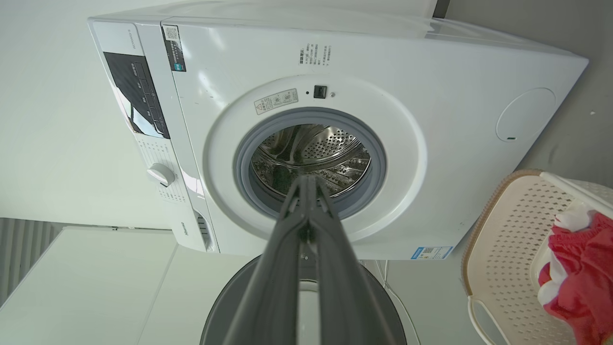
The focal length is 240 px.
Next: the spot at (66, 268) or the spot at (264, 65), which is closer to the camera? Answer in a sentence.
The spot at (264, 65) is closer.
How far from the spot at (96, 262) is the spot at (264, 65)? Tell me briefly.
About 1907 millimeters apart.
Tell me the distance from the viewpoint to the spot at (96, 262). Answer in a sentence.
It's roughly 1522 millimeters from the lens.
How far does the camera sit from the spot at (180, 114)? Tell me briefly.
Depth: 424 millimeters.
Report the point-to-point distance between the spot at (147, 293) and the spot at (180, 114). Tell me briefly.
About 1442 millimeters, straight-line.
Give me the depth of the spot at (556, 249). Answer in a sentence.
It's about 372 millimeters away.
